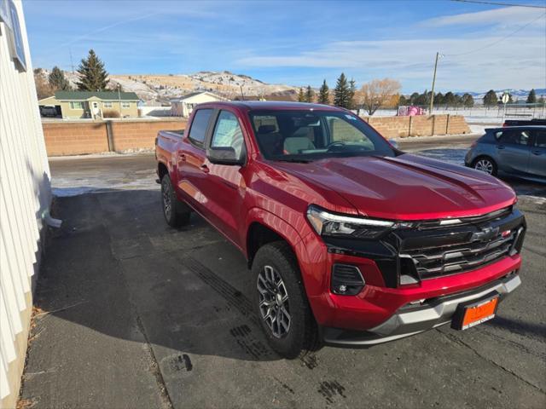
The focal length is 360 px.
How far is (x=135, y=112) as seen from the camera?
6338cm

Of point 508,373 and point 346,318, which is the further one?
point 508,373

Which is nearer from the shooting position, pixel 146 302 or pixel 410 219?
pixel 410 219

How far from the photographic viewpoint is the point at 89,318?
10.8 ft

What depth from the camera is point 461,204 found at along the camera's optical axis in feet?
7.38

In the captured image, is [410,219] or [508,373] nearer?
[410,219]

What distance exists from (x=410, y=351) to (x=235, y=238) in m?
1.80

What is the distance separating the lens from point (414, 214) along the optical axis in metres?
2.12

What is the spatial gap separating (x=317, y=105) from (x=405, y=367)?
291 centimetres

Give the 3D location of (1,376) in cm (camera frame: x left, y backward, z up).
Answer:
(153, -205, -97)

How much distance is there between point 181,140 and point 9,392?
3.65 meters

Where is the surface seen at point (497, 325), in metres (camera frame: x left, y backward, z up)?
(-1.96, -3.18, -1.05)

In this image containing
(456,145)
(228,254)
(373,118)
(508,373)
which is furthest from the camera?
(373,118)

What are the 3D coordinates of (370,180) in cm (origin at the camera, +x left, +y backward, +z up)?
(-68, -254, 17)

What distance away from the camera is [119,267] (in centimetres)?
438

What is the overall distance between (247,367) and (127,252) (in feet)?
9.38

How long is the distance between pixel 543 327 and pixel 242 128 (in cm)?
318

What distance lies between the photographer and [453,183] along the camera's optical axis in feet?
8.38

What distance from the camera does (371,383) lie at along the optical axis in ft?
8.21

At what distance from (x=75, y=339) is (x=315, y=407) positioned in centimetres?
201

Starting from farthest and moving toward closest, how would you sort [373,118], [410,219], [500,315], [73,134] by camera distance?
[373,118] → [73,134] → [500,315] → [410,219]

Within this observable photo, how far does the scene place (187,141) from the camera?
4.93 metres

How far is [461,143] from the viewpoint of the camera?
68.5ft
